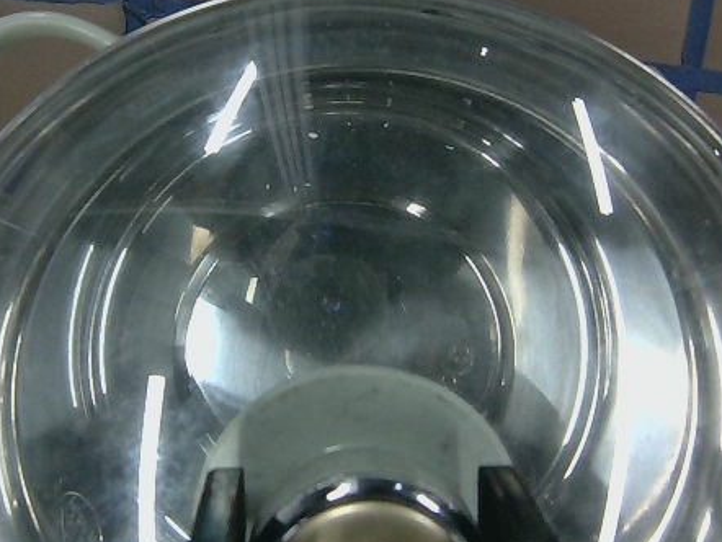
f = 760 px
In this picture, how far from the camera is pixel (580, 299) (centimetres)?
26.4 centimetres
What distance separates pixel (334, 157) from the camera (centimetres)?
23.1 centimetres
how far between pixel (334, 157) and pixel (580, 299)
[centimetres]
9.9 centimetres
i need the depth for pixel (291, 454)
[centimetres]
15.6 centimetres
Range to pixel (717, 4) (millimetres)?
334 millimetres
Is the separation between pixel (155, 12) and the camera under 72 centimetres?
yes
